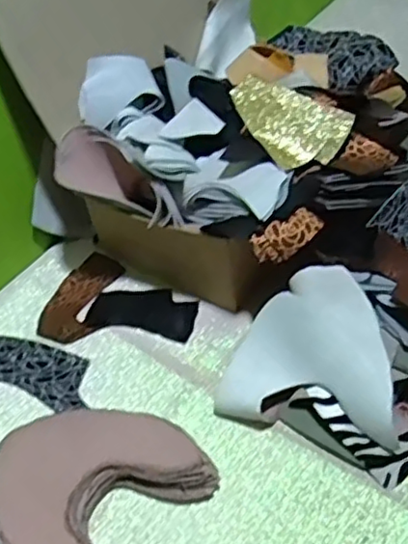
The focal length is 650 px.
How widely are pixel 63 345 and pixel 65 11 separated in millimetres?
337

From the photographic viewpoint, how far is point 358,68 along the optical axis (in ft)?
2.316

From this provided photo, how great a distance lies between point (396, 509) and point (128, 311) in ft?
1.099

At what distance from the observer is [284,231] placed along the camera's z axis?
603mm

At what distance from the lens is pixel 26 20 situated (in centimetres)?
61.2

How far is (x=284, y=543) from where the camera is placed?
54.2 centimetres

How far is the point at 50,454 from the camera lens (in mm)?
583

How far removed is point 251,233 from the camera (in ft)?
1.990

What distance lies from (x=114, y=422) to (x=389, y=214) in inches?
12.96

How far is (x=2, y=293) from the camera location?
2.472ft

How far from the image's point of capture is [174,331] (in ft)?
2.251

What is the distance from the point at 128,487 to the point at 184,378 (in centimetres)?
12.1

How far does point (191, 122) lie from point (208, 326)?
215mm

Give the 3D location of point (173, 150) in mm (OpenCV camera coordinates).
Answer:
(-31, -121, 650)

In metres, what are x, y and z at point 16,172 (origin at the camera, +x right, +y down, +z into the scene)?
(-0.200, -0.107, 0.703)

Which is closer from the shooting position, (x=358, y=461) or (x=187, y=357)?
(x=358, y=461)

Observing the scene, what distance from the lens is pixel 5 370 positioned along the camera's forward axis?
0.682 metres

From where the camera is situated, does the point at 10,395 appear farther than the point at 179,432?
Yes

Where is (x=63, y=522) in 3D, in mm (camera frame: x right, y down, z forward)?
(-117, 209, 549)

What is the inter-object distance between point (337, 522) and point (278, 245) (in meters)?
0.246
